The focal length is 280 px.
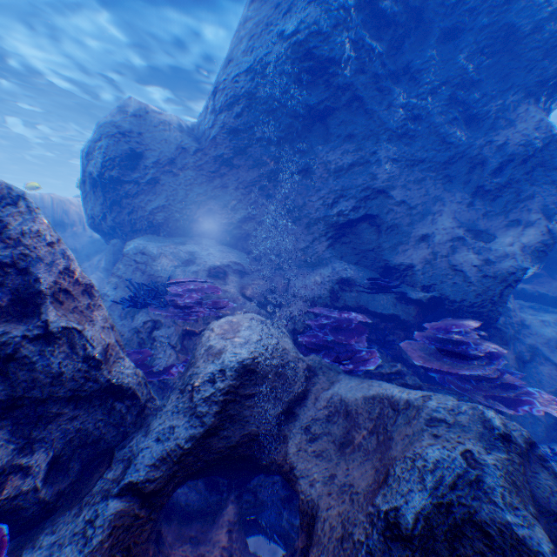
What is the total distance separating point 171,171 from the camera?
705 cm

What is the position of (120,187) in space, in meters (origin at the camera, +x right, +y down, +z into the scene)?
(-4.09, -2.36, 7.21)

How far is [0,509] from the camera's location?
2404 mm

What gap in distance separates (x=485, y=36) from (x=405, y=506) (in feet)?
29.5

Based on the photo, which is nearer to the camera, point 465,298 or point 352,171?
point 465,298

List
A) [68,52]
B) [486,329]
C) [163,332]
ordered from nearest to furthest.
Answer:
[163,332] < [486,329] < [68,52]

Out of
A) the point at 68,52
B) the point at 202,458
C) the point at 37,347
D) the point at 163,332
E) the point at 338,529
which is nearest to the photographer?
the point at 338,529

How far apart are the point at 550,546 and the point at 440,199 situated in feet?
20.9

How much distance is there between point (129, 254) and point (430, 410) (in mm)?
6605

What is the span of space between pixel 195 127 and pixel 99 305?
624 centimetres

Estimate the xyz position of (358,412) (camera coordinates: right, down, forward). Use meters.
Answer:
(1.02, 1.72, 3.55)

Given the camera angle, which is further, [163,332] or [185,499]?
[163,332]

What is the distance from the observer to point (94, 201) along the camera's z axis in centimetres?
789

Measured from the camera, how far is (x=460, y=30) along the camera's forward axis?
6.22 m

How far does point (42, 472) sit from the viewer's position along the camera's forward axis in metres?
2.66

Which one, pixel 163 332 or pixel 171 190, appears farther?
pixel 171 190

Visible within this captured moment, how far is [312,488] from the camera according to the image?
117 inches

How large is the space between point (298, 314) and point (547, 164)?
629 centimetres

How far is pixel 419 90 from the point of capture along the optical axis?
655 cm

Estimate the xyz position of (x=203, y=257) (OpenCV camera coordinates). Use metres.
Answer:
(-1.91, -0.54, 7.05)

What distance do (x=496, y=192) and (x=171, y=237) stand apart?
796cm

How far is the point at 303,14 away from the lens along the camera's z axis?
233 inches

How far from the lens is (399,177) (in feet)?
21.6
